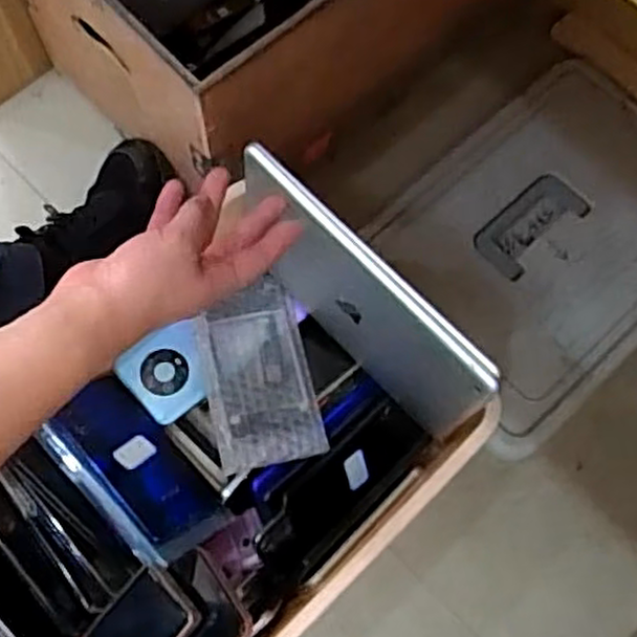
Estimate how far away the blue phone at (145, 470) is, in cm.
60.2
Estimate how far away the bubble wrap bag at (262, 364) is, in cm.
63.1
